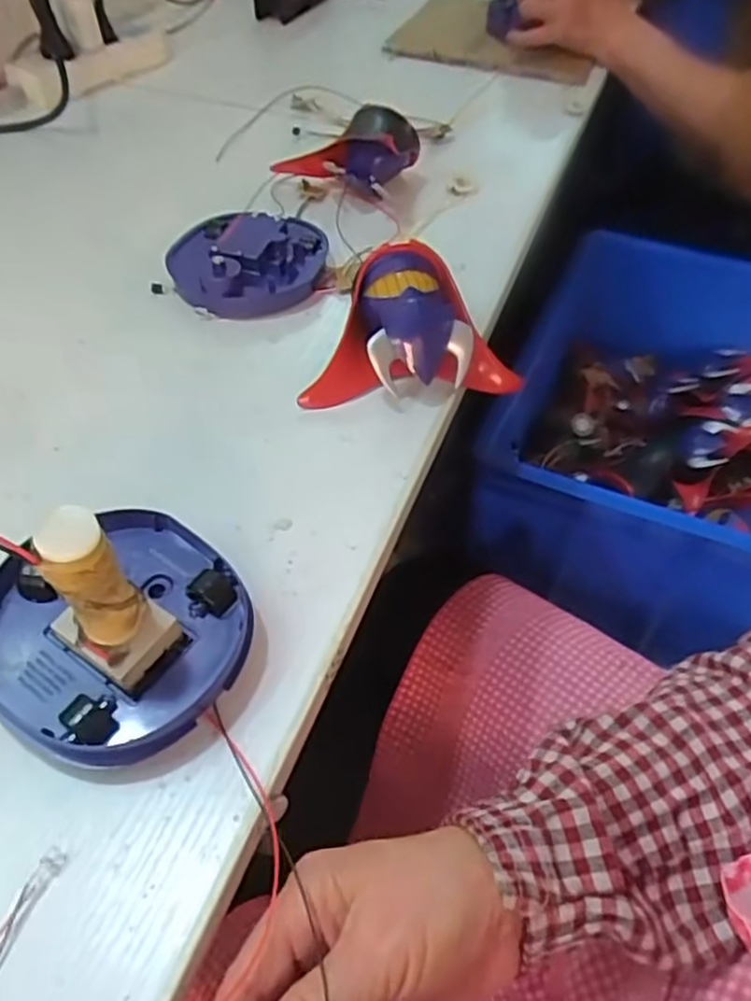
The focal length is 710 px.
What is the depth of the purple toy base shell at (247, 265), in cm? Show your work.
Opposite edges: (165, 265), (325, 265)
Real size ≈ 11.2 cm
Apparent size = 325 − 165 = 160 px
Distance from the camera = focal length × real size ÷ apparent size = 710 × 11.2 ÷ 160 = 49.7 cm
